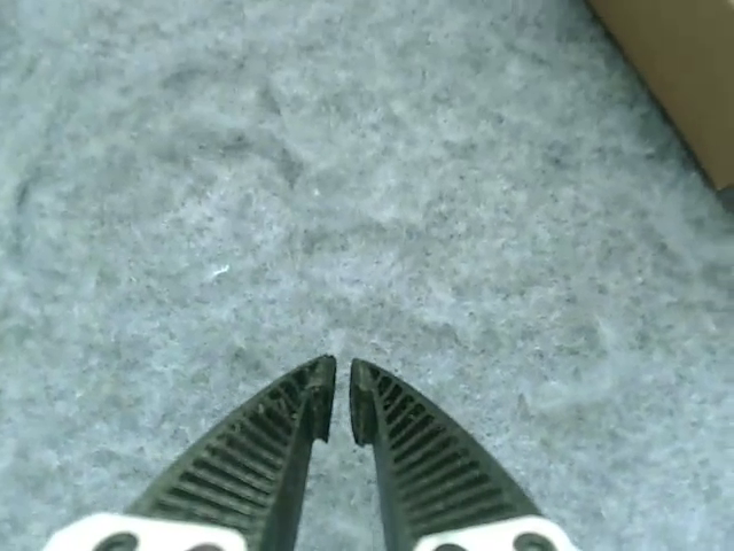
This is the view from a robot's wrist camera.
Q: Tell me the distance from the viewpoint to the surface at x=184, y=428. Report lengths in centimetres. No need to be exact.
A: 15 cm
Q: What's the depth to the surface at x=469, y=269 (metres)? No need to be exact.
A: 0.15 m
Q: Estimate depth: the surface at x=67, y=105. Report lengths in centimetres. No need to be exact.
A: 16 cm
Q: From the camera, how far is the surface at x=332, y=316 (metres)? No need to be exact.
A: 0.15 m
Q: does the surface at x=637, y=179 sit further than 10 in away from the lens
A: no
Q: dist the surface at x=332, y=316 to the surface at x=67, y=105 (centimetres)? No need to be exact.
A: 11 cm
